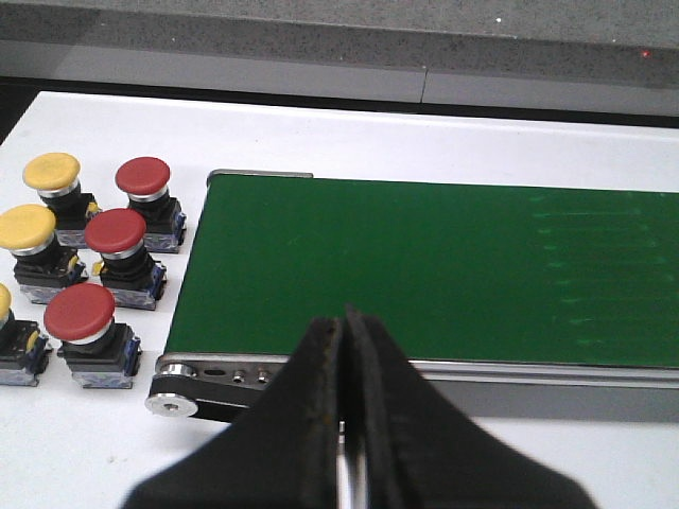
If the photo were mistakenly rotated 180 degrees and then flipped top-to-bottom, which side of centre would the red-capped button at pixel (142, 175) be on, left or right? right
If arms enter from the left and right edges of the photo and the nearer arm always does the grasp, should the left arm take the red button at pixel (117, 230)? yes
If the image is split into two equal columns numbered 0 and 1 from the left, which holds the red button at pixel (117, 230), column 1 or column 0? column 0
With columns numbered from the right edge, is the column shift that would bring the yellow button at pixel (53, 170) to the centre negative or positive? negative
